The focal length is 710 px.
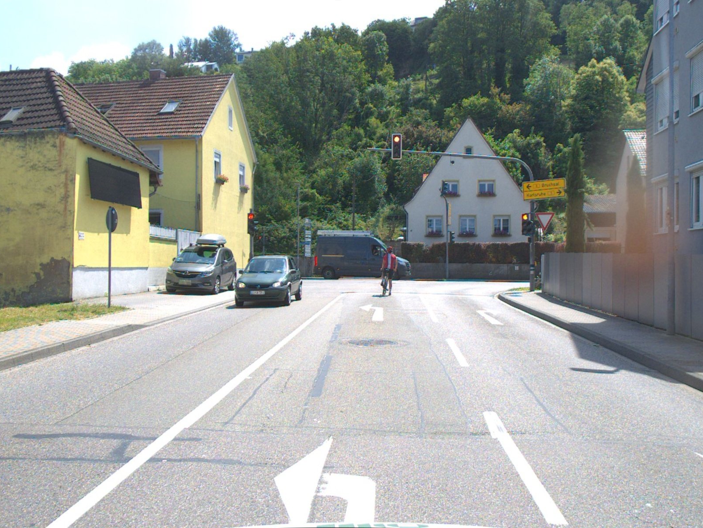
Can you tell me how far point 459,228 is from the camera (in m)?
55.8

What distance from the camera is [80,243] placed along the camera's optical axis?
2005cm

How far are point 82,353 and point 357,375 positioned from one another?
183 inches

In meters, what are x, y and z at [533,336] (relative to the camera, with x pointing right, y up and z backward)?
(3.54, -1.35, -13.93)

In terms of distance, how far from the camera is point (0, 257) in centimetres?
2052

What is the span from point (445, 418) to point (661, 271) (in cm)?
929

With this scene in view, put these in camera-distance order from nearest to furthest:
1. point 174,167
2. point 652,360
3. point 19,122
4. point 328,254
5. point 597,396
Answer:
point 597,396 < point 652,360 < point 19,122 < point 174,167 < point 328,254

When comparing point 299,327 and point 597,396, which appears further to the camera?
point 299,327

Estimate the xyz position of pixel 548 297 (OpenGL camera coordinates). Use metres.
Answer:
(6.55, -1.06, -23.68)

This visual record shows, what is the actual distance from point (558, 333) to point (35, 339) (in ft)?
32.6

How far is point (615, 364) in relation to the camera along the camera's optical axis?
10.7 meters

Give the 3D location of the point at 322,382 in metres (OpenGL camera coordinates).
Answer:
(-0.35, -1.38, -8.64)

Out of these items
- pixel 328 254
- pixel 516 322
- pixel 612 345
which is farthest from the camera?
pixel 328 254

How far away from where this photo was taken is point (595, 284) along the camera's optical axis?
19.0 metres

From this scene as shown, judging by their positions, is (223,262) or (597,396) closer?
(597,396)

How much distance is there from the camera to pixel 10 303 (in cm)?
2039

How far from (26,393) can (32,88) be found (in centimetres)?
1759

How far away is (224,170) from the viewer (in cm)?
3365

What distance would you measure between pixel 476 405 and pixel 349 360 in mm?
3127

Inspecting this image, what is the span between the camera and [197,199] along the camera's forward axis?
100 feet

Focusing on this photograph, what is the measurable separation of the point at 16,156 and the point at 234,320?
932cm

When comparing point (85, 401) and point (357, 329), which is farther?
point (357, 329)

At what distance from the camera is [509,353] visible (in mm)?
11332
